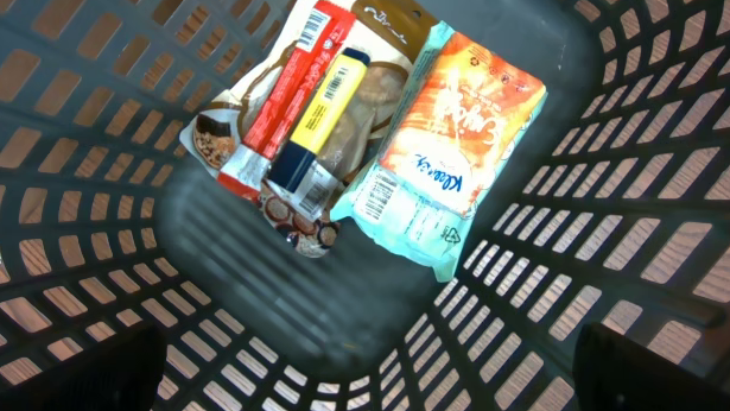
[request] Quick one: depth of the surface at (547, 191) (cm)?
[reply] Approx. 26.3 centimetres
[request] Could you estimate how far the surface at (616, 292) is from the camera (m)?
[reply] Approx. 0.146 metres
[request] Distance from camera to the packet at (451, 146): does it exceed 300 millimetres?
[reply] No
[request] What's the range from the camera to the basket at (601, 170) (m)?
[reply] Approx. 0.220 metres
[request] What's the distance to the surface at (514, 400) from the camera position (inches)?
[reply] Approx. 6.2 inches
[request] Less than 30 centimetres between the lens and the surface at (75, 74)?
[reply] Yes
